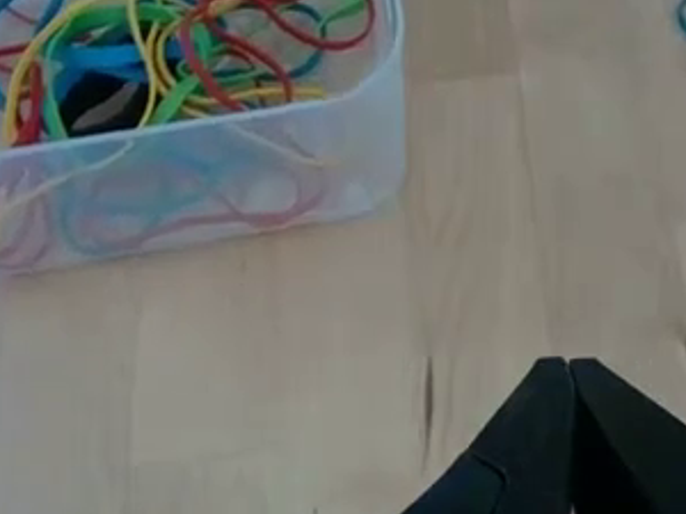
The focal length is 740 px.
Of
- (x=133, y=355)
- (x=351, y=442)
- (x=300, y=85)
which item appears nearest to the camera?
(x=351, y=442)

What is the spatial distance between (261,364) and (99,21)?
13.4cm

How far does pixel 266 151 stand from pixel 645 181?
5.28 inches

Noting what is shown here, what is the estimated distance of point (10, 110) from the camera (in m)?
0.282

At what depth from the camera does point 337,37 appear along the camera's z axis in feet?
0.972

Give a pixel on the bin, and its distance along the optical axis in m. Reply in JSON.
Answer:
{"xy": [81, 142], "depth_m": 0.199}

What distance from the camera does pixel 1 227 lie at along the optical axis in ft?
0.805

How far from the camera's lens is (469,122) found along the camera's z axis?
0.274m

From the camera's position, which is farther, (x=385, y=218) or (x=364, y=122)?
(x=385, y=218)

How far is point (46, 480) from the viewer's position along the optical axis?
25.2 centimetres

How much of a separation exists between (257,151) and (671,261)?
14.1 centimetres

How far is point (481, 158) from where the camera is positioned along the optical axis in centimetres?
26.7

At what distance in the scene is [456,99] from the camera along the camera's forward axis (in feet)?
0.914

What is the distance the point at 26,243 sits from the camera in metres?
0.259

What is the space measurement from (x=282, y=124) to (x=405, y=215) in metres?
0.077

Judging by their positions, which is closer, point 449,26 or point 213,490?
point 213,490

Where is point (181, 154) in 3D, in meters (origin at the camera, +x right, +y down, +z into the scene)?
(-0.042, -0.028, 0.212)

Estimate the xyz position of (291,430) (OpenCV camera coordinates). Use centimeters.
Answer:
(-1.5, 5.6, 24.3)
